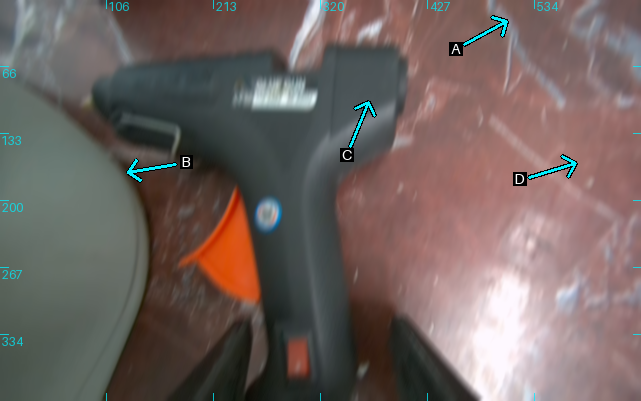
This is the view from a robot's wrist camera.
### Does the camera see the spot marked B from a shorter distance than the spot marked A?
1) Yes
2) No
2) No

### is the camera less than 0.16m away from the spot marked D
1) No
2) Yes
2) Yes

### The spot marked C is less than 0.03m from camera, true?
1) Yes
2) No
2) No

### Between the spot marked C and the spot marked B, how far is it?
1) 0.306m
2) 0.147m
2) 0.147m

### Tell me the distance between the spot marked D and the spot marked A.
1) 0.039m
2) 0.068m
2) 0.068m

